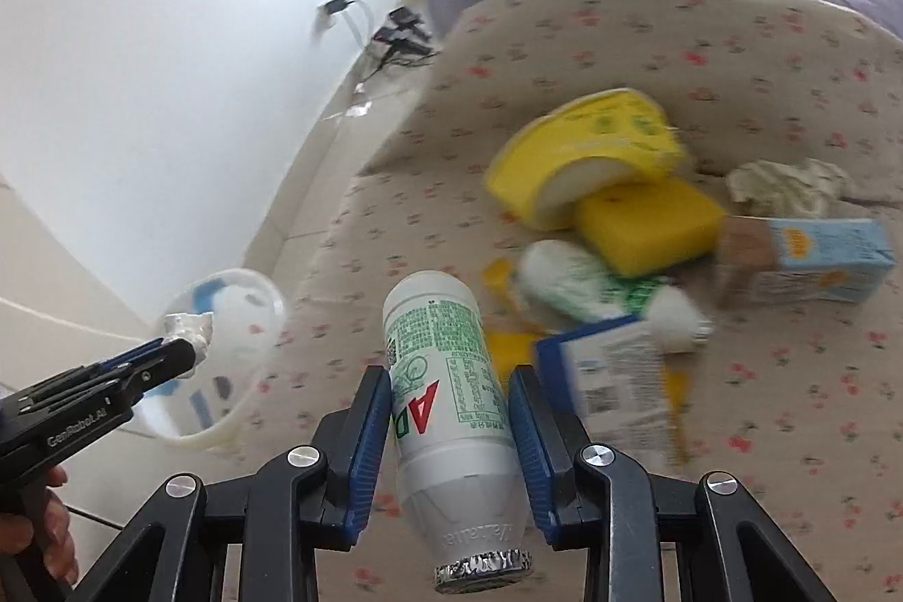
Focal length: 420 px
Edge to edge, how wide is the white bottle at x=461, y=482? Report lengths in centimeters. The white bottle at x=461, y=482: about 2.9 cm.
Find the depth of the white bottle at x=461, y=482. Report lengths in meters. Roughly 0.085 m from the viewpoint.
